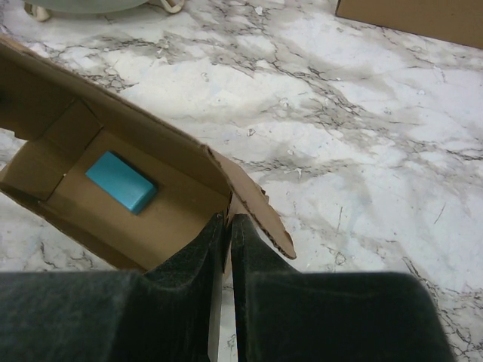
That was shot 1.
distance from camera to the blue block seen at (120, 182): 24.9 centimetres.
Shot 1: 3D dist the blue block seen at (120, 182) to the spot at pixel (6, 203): 11.8 centimetres.
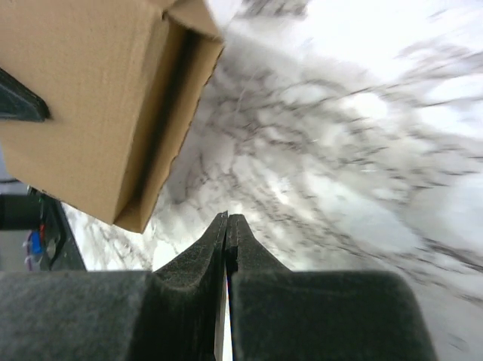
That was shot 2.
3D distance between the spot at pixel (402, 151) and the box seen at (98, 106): 16.5 centimetres.
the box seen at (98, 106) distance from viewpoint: 15.9 centimetres.
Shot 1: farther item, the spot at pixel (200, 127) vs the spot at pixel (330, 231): The spot at pixel (200, 127).
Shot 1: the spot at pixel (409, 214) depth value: 24.8 centimetres.
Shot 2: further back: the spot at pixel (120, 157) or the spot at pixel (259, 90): The spot at pixel (259, 90).
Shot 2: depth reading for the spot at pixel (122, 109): 15.5 centimetres.
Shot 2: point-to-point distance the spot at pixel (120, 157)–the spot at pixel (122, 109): 3.6 centimetres.
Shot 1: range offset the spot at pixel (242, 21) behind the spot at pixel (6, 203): 5.3 centimetres.
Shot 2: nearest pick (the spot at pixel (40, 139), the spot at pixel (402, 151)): The spot at pixel (402, 151).
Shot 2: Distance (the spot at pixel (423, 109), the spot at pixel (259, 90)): 11.4 centimetres.
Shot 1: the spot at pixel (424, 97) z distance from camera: 28.2 centimetres.
